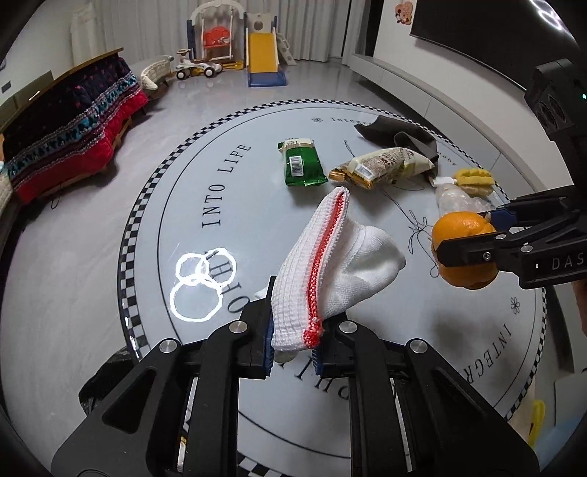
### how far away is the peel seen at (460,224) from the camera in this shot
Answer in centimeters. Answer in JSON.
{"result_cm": 12.5}

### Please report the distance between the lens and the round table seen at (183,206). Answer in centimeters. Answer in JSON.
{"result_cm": 27.8}

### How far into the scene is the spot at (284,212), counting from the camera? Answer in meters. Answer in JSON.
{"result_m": 0.283}

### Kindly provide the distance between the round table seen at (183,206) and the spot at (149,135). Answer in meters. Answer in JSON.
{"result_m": 1.384}

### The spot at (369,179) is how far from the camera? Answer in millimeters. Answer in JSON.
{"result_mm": 268}

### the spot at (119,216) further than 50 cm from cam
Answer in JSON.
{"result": true}

